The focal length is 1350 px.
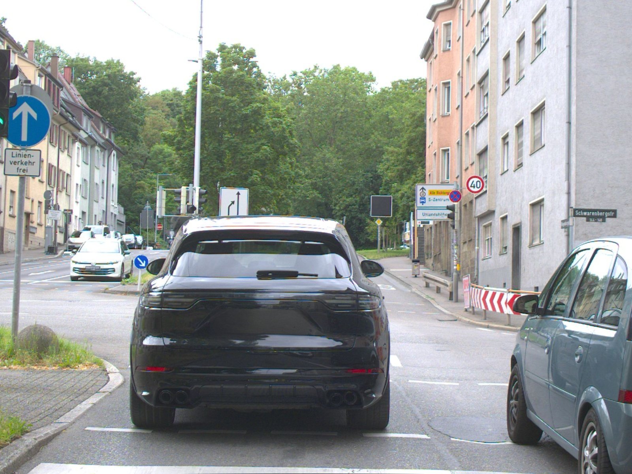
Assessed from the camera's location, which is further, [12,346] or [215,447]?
[12,346]

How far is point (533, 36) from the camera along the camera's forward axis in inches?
1666

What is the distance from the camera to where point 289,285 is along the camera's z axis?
945 cm

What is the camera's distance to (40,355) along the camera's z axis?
48.3ft

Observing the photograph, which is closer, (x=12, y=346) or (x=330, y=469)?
(x=330, y=469)

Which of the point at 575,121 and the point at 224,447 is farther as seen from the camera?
the point at 575,121

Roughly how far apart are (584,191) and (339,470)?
84.9 feet

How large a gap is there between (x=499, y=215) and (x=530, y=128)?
264 inches

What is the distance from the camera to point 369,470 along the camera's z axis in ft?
29.0

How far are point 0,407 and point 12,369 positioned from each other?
3115mm

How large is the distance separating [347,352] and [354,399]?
566mm

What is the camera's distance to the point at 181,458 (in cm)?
917

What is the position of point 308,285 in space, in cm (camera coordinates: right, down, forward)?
(-5, 34, 943)

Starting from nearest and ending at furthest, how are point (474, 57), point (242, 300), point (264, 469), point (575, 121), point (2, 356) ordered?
point (264, 469) < point (242, 300) < point (2, 356) < point (575, 121) < point (474, 57)

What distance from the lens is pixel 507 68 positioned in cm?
4739

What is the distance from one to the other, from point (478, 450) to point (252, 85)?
1954 inches

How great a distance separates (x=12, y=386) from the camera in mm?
12559

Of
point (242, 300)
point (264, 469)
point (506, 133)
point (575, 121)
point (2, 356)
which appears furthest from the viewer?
point (506, 133)

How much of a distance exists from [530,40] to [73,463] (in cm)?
3619

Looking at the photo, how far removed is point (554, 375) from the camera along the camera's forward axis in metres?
9.09

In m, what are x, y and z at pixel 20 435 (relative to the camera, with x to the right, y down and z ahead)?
(-1.98, 1.32, 9.02)

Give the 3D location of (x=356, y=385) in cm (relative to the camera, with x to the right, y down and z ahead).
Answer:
(28, 103, 945)

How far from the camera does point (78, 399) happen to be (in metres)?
12.2
